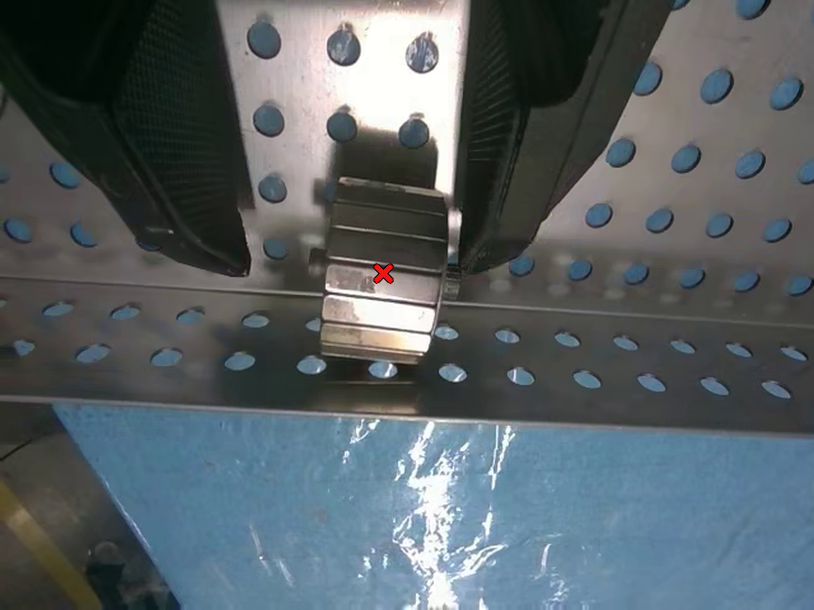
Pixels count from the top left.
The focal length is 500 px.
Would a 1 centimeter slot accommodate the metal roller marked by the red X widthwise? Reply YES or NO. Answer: NO.
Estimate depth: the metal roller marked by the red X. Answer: Approximately 9.0 centimeters.
